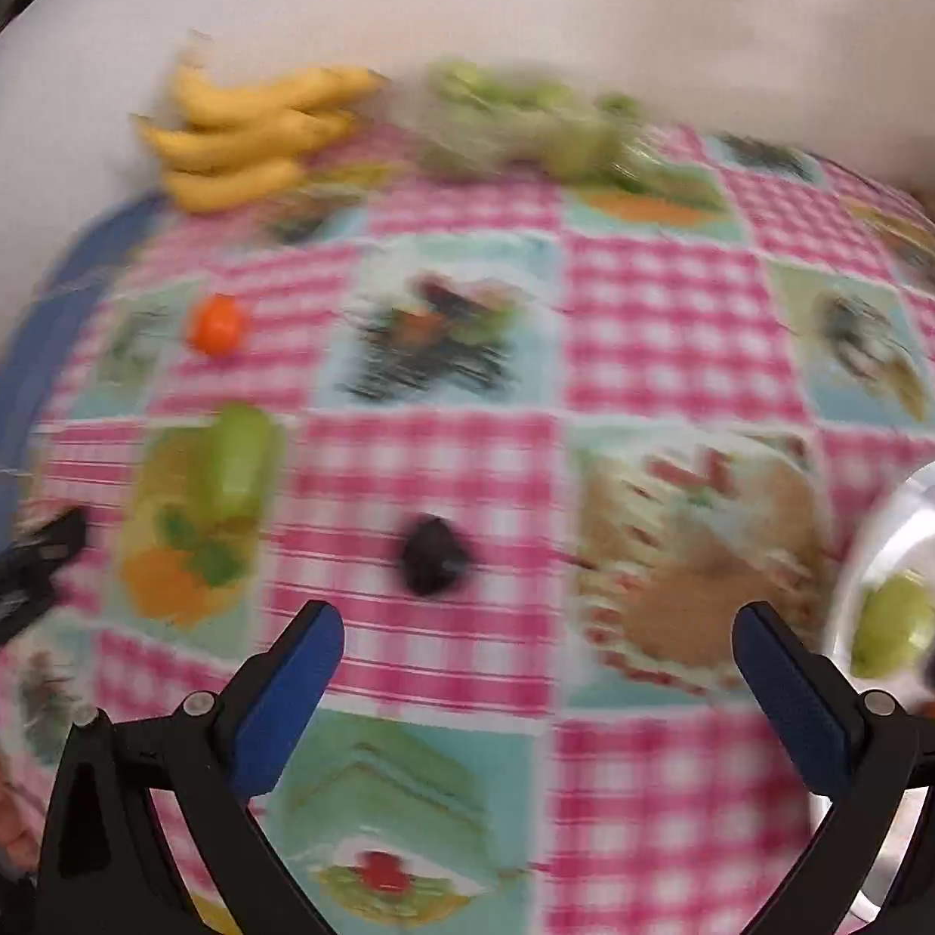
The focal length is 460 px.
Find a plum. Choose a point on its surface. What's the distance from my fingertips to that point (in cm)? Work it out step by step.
Where the fingertips would meet: pixel (538, 599), depth ~ 12.9 cm
Plum: pixel (433, 554), depth ~ 15.6 cm
Forward = object depth - fingertip depth = 15.6 - 12.9 = 2.7 cm
Right of the fingertips ~ -3.6 cm
Down from the fingertips ~ -0.8 cm
Straight-line distance = sqrt(forward**2 + right**2 + down**2) = sqrt(2.7**2 + (-3.6)**2 + (-0.8)**2) = 4.6 cm
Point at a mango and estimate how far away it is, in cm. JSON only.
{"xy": [239, 456], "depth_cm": 16.5}
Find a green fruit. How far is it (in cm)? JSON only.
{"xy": [896, 622], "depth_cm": 12.7}
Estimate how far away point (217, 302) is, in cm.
20.0
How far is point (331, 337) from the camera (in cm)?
22.2
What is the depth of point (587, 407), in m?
0.201
